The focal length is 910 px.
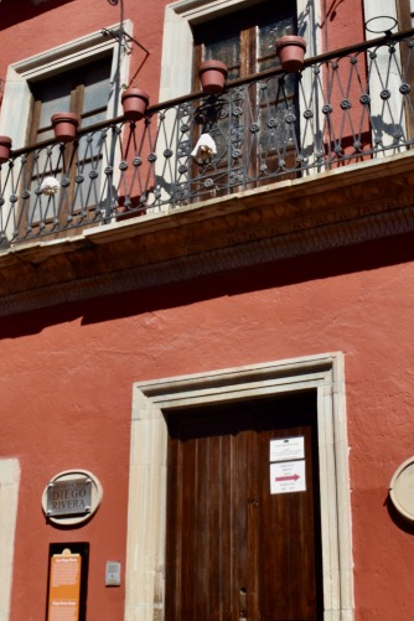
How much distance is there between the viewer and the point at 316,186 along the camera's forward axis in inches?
242

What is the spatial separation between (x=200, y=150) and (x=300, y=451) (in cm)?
241

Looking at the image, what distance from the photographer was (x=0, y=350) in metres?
7.97

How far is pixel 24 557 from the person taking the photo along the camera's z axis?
7227 mm

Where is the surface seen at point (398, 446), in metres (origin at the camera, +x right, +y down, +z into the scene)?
(1.21, 0.86, 5.74)

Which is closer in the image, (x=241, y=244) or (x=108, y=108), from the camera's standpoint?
(x=241, y=244)

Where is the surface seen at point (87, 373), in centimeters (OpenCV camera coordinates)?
(-95, 50, 734)

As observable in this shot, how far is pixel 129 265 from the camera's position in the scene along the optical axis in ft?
23.9

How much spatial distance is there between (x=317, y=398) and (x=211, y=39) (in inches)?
144

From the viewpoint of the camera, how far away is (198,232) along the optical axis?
6.82 m

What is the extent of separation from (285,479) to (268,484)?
5.7 inches

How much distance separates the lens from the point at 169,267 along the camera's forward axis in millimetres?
7110

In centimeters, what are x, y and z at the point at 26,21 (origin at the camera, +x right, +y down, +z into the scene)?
(-186, -299, 932)

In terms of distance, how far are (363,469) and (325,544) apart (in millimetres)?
530

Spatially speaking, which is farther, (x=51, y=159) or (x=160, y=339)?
(x=51, y=159)

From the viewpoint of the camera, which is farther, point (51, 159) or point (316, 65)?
point (51, 159)

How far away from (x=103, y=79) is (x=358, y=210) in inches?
138

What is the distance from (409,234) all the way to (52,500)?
11.2 feet

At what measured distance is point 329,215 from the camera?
20.7 feet

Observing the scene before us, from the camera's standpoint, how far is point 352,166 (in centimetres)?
602

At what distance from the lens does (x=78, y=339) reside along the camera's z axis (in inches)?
295
